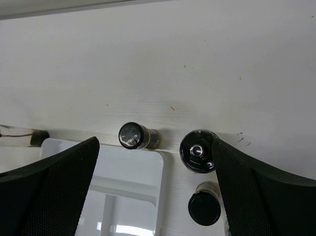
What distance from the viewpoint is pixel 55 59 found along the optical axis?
1.619 ft

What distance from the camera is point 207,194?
24.8 centimetres

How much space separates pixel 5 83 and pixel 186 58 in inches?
19.53

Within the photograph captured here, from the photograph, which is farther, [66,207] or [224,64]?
[224,64]

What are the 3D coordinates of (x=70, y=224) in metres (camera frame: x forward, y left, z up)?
(0.104, 0.050, -0.059)

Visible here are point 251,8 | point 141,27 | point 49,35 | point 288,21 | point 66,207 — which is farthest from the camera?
point 49,35

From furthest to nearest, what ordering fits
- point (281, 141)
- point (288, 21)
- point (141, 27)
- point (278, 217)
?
point (141, 27), point (288, 21), point (281, 141), point (278, 217)

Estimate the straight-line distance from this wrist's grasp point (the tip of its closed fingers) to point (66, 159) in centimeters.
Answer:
6.6

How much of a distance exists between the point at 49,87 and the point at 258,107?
478 mm

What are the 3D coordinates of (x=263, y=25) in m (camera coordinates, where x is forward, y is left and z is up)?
(0.368, -0.194, 0.177)

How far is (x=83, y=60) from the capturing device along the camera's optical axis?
468 millimetres

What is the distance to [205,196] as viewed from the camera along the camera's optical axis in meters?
0.247

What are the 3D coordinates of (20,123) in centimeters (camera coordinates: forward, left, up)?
(48.7, 35.9, -1.8)

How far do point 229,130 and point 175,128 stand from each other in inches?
3.92

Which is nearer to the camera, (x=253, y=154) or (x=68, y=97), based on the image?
(x=253, y=154)

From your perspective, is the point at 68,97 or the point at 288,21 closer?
the point at 288,21

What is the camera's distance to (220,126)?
0.356 metres

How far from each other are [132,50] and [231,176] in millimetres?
391

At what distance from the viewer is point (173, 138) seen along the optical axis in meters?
0.376

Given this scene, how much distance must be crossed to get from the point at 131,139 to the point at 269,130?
237 millimetres

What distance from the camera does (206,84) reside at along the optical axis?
37.7 centimetres

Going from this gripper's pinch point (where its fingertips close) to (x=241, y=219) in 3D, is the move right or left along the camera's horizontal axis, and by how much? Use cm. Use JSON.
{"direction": "right", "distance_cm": 4.4}

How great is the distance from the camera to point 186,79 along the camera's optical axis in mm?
389

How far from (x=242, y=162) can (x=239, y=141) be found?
0.883 feet

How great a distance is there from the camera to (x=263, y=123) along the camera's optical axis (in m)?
0.338

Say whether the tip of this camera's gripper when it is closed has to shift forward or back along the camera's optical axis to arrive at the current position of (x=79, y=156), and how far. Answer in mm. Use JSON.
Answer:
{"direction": "back", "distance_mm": 35}

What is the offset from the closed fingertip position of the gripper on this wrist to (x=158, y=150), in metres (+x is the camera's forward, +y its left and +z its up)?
(0.230, 0.001, -0.048)
